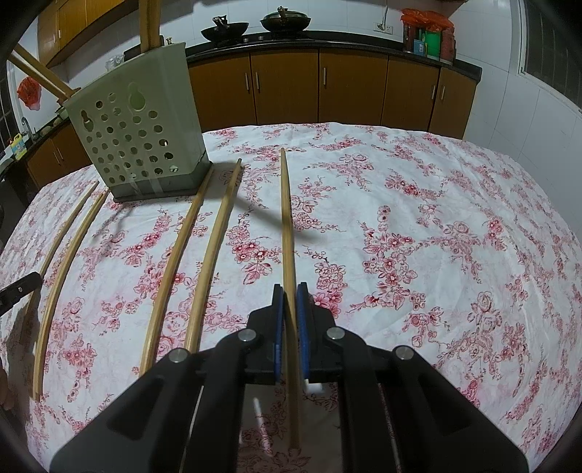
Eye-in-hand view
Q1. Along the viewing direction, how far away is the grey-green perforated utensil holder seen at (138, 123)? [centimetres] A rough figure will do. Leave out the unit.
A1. 14

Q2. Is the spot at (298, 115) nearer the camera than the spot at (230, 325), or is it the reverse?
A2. spot at (230, 325)

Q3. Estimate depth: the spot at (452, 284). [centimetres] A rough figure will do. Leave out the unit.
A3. 13

